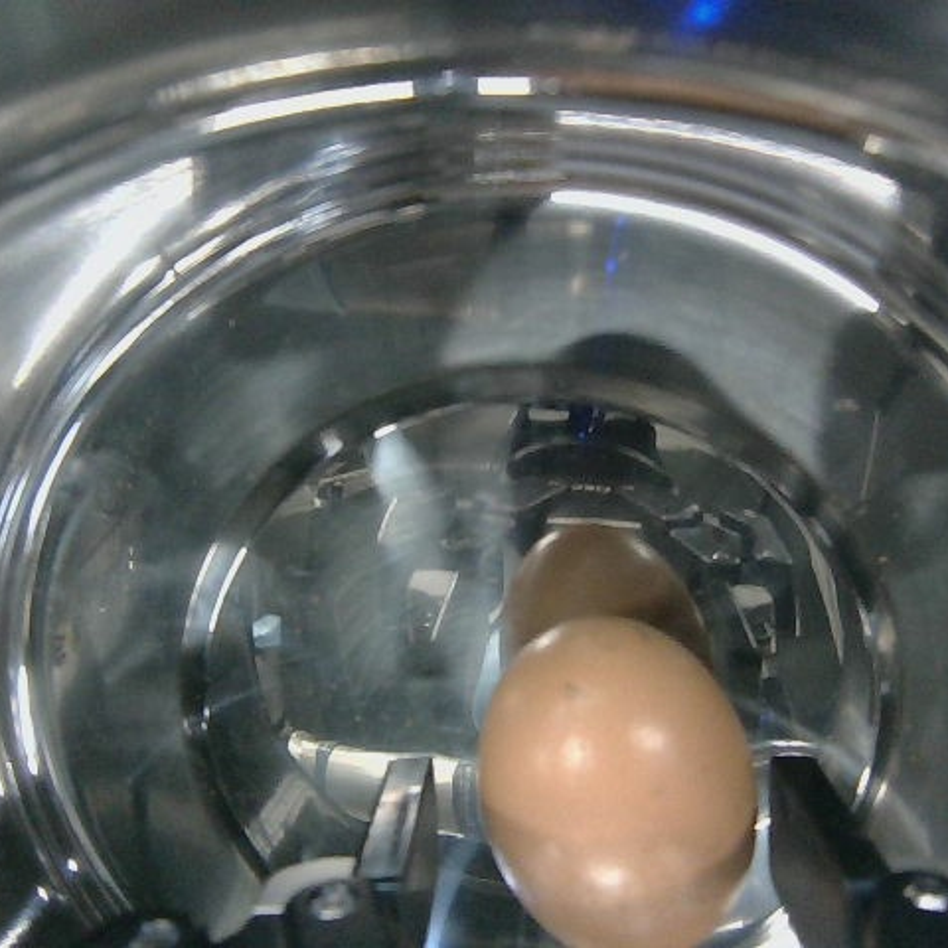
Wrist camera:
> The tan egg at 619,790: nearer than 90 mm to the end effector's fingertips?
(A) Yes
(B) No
A
